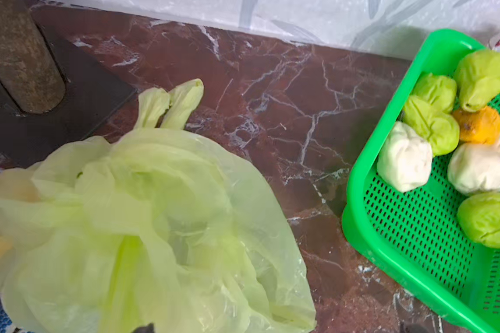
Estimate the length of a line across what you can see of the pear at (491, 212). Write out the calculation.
Actual size ≈ 6.9 cm
Opposite edges: (491, 191), (491, 247)
Size in the image = 247 - 191 = 56 px
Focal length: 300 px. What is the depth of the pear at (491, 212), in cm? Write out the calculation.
Distance from the camera = focal length × actual size / size in the image = 300 × 6.9 / 56 = 37.0 cm
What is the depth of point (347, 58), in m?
0.503
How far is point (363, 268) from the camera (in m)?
0.364
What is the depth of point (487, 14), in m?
0.513
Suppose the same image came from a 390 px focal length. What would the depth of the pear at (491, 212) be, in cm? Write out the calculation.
Distance from the camera = focal length × actual size / size in the image = 390 × 6.9 / 56 = 48.1 cm
